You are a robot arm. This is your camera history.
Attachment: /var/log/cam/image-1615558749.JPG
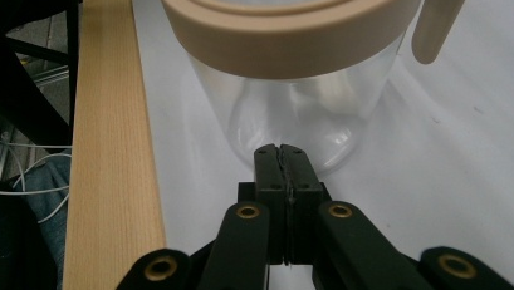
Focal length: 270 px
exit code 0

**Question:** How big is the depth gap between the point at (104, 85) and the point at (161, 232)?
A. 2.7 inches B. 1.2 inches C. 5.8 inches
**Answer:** A.

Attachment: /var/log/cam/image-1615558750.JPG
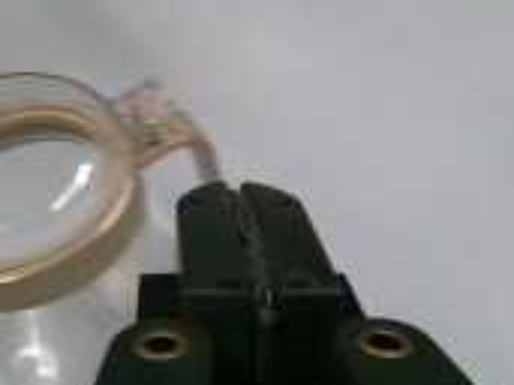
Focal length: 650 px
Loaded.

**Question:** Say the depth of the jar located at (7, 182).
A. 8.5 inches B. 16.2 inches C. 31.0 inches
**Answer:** A.

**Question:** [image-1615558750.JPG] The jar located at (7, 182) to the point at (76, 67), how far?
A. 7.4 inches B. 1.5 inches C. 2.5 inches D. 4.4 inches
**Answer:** A.

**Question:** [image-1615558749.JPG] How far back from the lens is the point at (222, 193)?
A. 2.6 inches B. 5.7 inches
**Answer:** B.

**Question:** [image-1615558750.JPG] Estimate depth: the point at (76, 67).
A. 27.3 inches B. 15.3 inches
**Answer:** B.

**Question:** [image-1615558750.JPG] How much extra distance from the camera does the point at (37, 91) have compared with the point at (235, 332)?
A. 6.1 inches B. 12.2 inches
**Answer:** A.

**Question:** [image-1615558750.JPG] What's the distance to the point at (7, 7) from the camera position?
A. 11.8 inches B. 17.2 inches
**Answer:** B.

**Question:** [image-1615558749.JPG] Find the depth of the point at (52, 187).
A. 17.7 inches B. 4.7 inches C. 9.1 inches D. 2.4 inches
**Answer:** C.

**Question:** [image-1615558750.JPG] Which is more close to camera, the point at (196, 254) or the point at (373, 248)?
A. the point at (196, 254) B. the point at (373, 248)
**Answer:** A.

